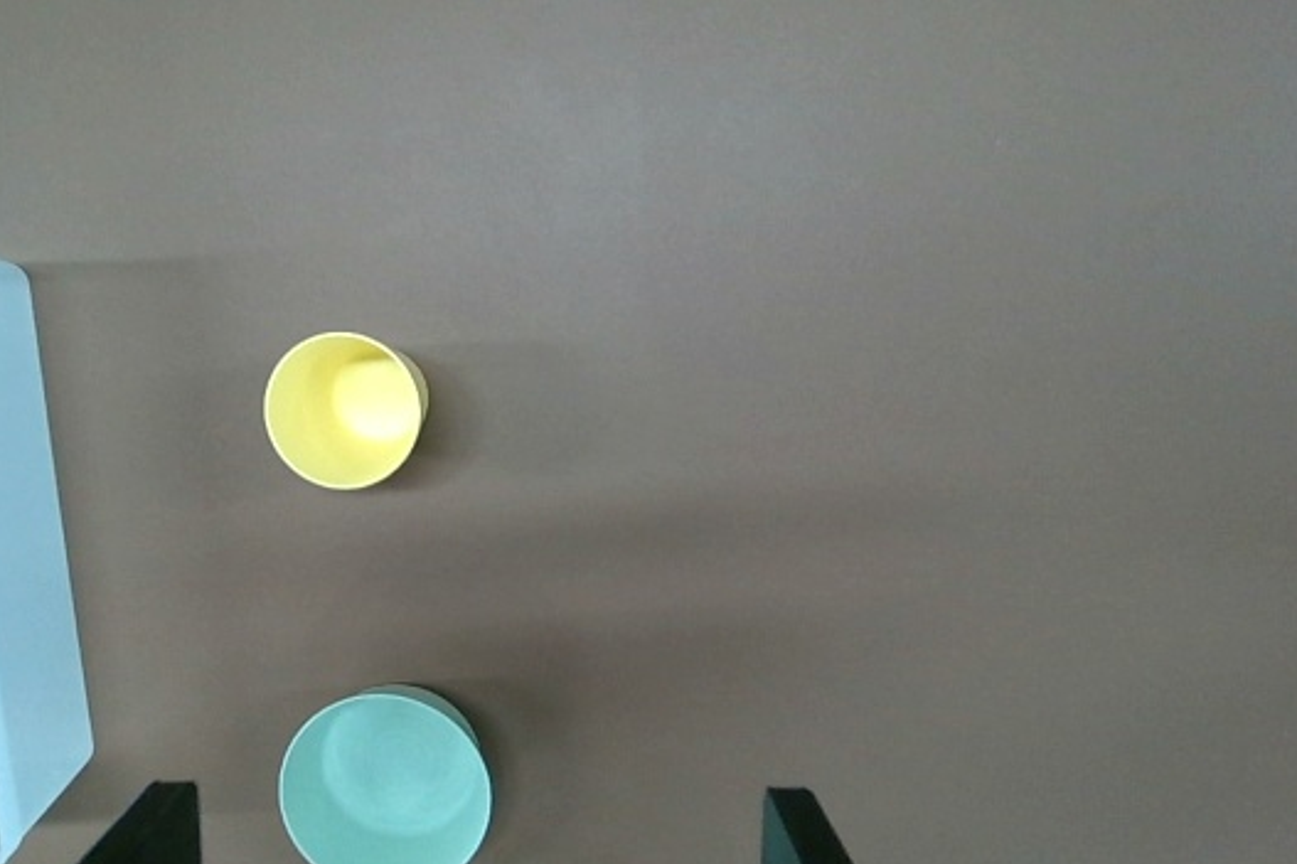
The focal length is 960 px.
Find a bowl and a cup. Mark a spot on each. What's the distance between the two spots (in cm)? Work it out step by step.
Bowl: at (385, 793), depth ≈ 58.1 cm
Cup: at (343, 412), depth ≈ 53.5 cm
Offset across the image ≈ 23.2 cm
Depth offset = 58.1 - 53.5 = 4.6 cm
Straight-line distance = √(offset across the image² + depth offset²) = √(23.2² + 4.6²) = 23.7 cm
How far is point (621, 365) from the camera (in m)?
0.538
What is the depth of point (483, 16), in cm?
51.3
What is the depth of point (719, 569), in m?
0.553
